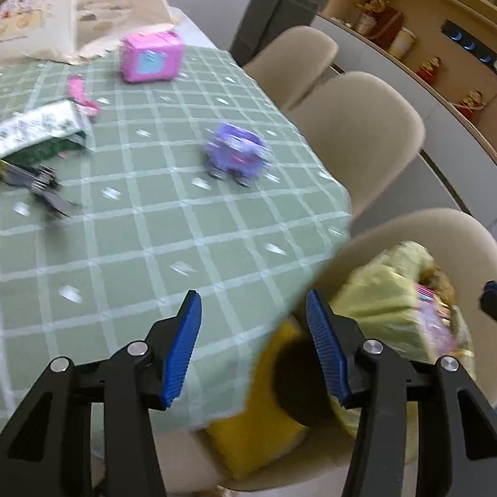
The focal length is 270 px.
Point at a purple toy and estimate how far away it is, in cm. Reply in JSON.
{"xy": [236, 152], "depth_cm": 29.0}
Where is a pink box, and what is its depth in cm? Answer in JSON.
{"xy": [148, 57], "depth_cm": 33.5}
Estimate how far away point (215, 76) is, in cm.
47.5
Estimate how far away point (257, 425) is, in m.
0.358
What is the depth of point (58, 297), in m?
0.170
